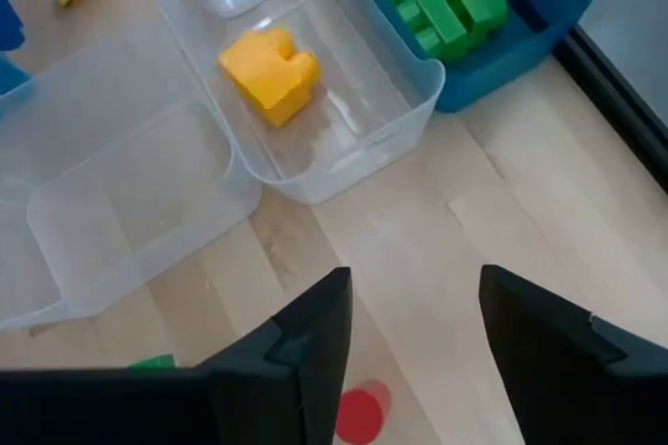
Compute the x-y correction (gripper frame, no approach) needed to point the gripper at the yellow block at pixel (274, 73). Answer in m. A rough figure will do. left 0.09 m / up 0.06 m
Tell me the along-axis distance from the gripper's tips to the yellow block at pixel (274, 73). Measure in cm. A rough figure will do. roughly 23 cm
